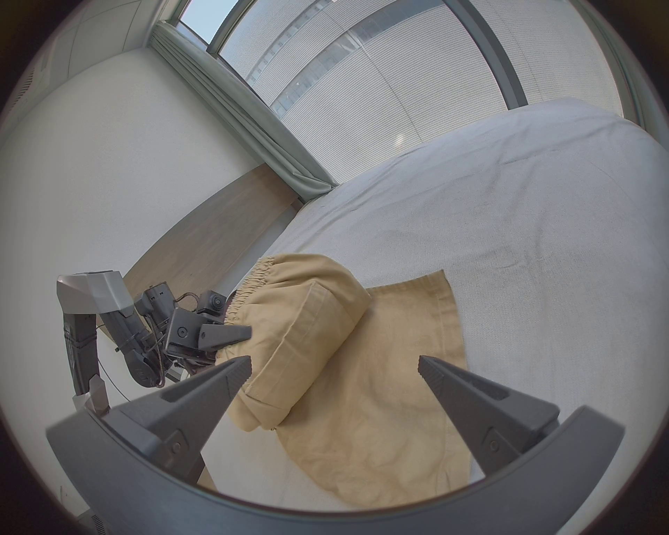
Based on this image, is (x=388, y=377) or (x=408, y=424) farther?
(x=388, y=377)

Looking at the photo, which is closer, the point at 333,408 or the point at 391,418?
the point at 391,418

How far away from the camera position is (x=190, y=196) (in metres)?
0.861

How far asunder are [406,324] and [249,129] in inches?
57.29

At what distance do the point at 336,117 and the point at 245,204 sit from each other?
0.835m

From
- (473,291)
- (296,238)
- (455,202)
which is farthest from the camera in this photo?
(296,238)

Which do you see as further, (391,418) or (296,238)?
(296,238)

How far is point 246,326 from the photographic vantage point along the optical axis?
14.9 centimetres

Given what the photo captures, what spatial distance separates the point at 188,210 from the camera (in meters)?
0.848

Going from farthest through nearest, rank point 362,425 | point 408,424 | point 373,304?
point 373,304 > point 362,425 > point 408,424

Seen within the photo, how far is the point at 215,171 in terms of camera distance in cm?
99.0

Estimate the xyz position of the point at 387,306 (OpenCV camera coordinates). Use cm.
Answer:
(7.7, 5.3, 24.2)

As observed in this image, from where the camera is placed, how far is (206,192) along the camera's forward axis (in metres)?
0.934

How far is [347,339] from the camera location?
0.802 feet

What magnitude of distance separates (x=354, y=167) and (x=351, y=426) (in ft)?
4.528

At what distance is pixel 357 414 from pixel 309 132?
146.4 centimetres

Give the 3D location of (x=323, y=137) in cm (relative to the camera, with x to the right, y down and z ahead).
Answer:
(-6.7, -91.6, 109.2)

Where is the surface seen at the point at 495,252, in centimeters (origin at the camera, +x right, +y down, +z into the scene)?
(21.7, -2.1, 18.9)

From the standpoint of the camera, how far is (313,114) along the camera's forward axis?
3.248 feet

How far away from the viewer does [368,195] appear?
0.665m

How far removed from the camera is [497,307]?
0.150 meters

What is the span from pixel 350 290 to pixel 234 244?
99.6cm

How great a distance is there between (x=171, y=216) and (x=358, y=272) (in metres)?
1.074
